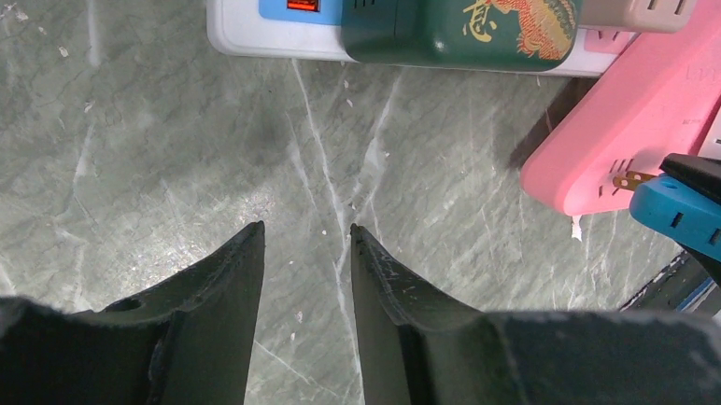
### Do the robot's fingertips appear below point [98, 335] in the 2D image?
No

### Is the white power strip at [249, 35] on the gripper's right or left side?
Left

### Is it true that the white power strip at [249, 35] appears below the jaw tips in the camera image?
No

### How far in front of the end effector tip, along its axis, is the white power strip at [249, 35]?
50 millimeters

